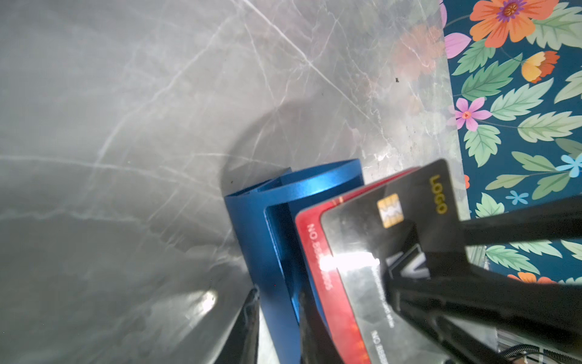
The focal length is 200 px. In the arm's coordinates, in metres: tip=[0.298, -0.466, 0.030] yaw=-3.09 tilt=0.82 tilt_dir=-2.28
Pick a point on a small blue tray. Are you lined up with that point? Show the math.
Small blue tray: at (258, 221)
Where the gripper would land if it went straight down: (284, 297)
Offset right in the image ≈ -0.019 m
Offset up in the image ≈ 0.035 m
Image right, in the arm's axes = (cos(yaw), sin(yaw)) = (cos(-3.09), sin(-3.09)) = (-0.999, -0.052)
Image up, in the arm's axes = (-sin(yaw), cos(yaw)) = (0.052, -0.999)
Move = offset right × image right + offset up × image up = -0.019 × (-0.999, -0.052) + 0.035 × (0.052, -0.999) = (0.021, -0.034) m
Goal = tip + move = (0.298, -0.466) + (0.021, -0.034) = (0.319, -0.500) m
Distance to move = √(0.021² + (-0.034)²) = 0.040 m
Lined up (within 0.02 m)? 0.040 ≥ 0.02, so no
